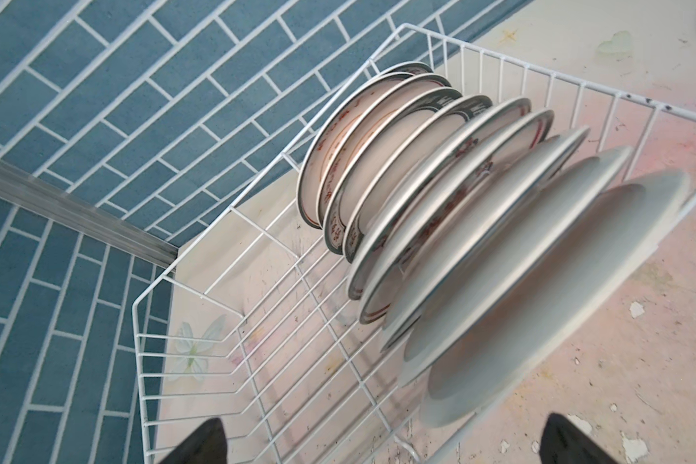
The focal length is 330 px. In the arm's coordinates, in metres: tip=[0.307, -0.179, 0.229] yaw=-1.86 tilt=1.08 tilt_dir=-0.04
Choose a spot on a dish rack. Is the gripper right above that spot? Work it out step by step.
Dish rack: pixel (291, 372)
Spot straight below the gripper: (493, 449)
Error right in the picture ≈ -0.218 m
Error up in the picture ≈ 0.076 m
Picture right, in the arm's axes = (cos(yaw), sin(yaw)) = (cos(-1.86), sin(-1.86)) = (-0.285, -0.958)
Picture up, in the arm's axes = (-sin(yaw), cos(yaw)) = (0.958, -0.285)
Move = error right · picture right + error up · picture up = -0.218 · (-0.285, -0.958) + 0.076 · (0.958, -0.285) = (0.135, 0.187) m
Target = tip + move = (0.307, -0.179) + (0.135, 0.187) = (0.442, 0.008) m
Length of the move = √(0.135² + 0.187²) = 0.231 m
Lined up (within 0.02 m)? 0.231 ≥ 0.02, so no
